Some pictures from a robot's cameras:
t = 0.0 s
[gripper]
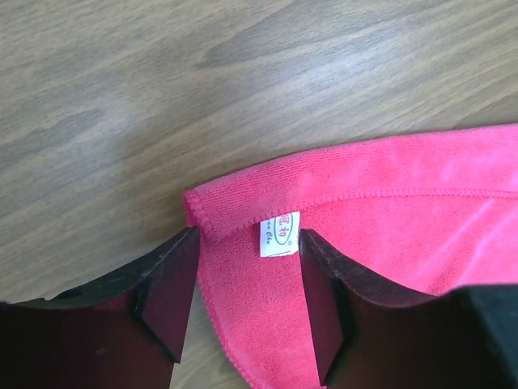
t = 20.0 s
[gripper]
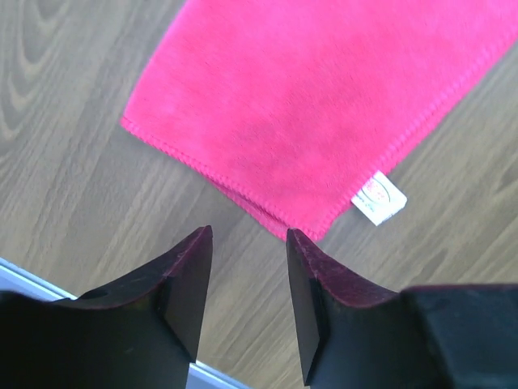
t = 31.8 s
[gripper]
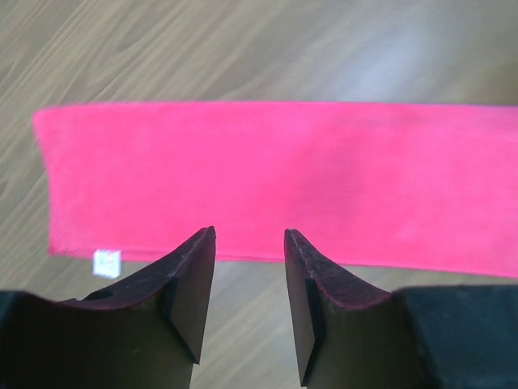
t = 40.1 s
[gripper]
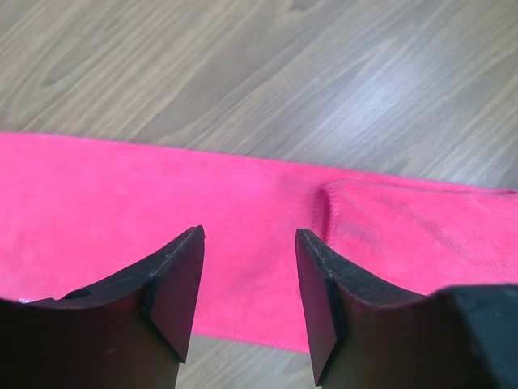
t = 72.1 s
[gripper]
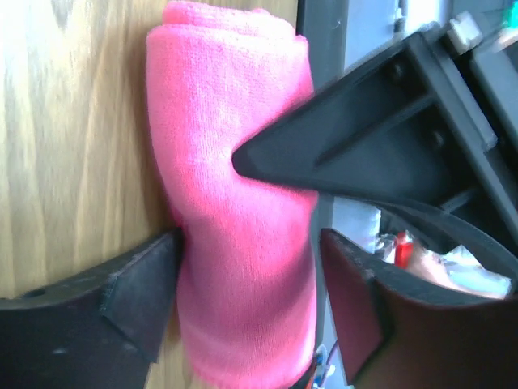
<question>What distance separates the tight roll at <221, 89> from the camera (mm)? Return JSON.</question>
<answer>{"estimate_mm": 118}</answer>
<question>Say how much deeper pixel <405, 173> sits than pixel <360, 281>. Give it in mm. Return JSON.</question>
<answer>{"estimate_mm": 31}</answer>
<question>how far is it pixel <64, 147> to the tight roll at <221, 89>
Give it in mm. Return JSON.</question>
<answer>{"estimate_mm": 58}</answer>
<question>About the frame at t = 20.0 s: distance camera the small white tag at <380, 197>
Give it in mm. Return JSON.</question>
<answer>{"estimate_mm": 193}</answer>
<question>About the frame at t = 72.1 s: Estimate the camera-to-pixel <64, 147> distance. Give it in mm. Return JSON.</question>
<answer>{"estimate_mm": 102}</answer>
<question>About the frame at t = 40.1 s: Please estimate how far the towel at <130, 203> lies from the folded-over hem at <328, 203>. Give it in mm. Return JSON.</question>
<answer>{"estimate_mm": 162}</answer>
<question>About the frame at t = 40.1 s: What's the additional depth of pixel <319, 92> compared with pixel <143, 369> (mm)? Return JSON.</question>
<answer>{"estimate_mm": 175}</answer>
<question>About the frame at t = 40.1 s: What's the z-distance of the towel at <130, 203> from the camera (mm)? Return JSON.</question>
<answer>{"estimate_mm": 263}</answer>
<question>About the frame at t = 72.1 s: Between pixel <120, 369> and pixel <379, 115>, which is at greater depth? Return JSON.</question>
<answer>{"estimate": "pixel <379, 115>"}</answer>
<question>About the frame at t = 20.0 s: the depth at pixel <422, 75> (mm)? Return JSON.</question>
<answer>{"estimate_mm": 172}</answer>
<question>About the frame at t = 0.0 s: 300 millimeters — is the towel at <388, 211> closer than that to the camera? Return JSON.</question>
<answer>{"estimate": true}</answer>
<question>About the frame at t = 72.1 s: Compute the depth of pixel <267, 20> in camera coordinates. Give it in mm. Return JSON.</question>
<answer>{"estimate_mm": 121}</answer>
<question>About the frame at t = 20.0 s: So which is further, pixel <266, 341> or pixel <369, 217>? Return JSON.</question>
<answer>{"estimate": "pixel <266, 341>"}</answer>
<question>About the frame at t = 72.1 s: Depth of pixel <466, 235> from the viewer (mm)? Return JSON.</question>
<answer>{"estimate_mm": 116}</answer>
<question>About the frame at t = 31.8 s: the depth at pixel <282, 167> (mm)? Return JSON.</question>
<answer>{"estimate_mm": 297}</answer>
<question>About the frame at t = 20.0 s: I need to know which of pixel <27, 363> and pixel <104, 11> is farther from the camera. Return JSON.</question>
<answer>{"estimate": "pixel <104, 11>"}</answer>
